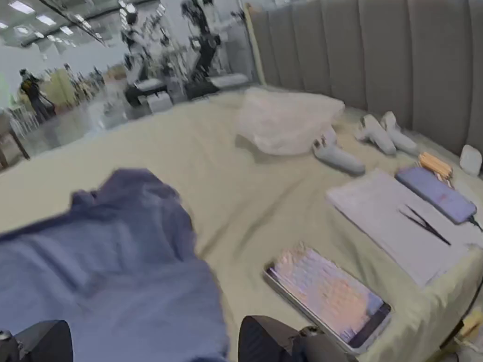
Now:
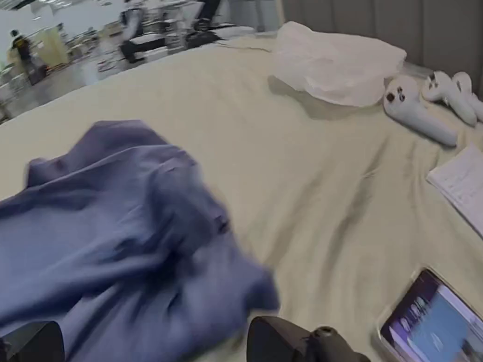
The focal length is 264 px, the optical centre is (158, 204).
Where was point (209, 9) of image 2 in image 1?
[205, 58]
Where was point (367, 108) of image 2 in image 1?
[300, 154]
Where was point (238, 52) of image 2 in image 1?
[219, 109]
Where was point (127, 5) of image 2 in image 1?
[131, 50]
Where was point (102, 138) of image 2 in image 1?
[122, 178]
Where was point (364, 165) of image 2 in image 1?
[278, 191]
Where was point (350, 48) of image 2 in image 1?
[294, 107]
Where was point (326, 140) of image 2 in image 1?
[259, 177]
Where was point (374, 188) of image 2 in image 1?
[280, 203]
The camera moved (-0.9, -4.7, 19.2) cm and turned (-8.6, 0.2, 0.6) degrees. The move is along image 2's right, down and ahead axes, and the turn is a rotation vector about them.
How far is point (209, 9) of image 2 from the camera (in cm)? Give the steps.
Match in image 1: (205, 58)
Lens distortion: too large to triangulate
Depth by eye ≈ 204.8 cm
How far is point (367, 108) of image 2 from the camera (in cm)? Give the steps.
Match in image 1: (300, 154)
Lens distortion: too large to triangulate
Depth by eye ≈ 28.6 cm
